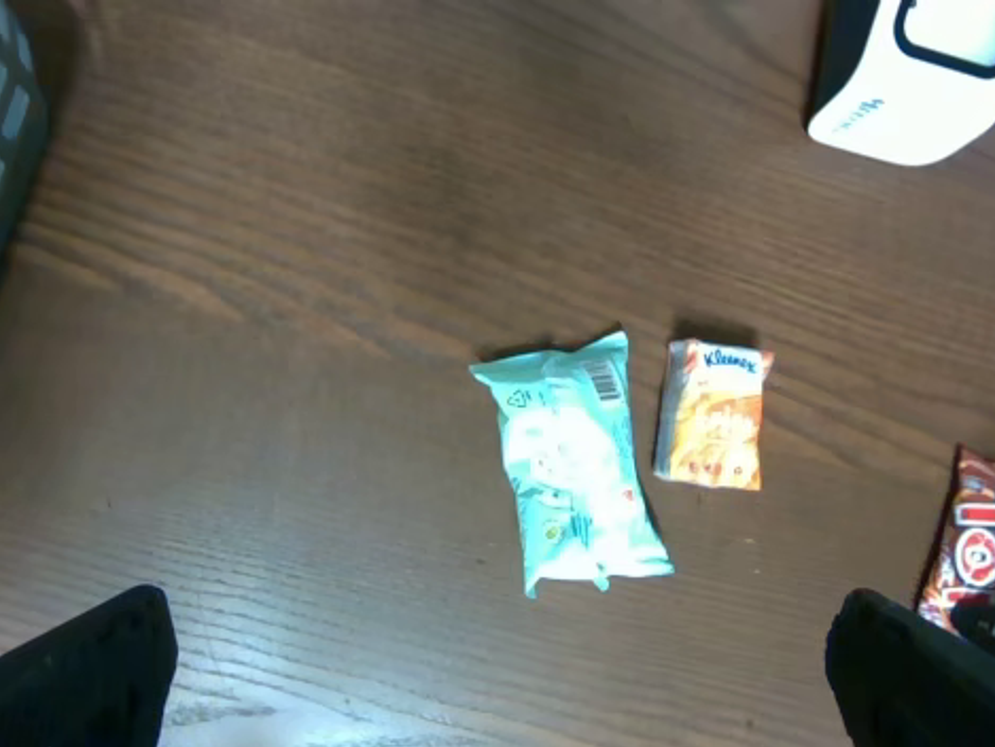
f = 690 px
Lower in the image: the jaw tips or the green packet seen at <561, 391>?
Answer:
the jaw tips
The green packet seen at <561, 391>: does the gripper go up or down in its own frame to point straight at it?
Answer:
down
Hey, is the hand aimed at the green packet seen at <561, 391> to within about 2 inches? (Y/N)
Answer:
N
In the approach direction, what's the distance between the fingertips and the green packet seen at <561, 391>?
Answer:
about 22.8 centimetres
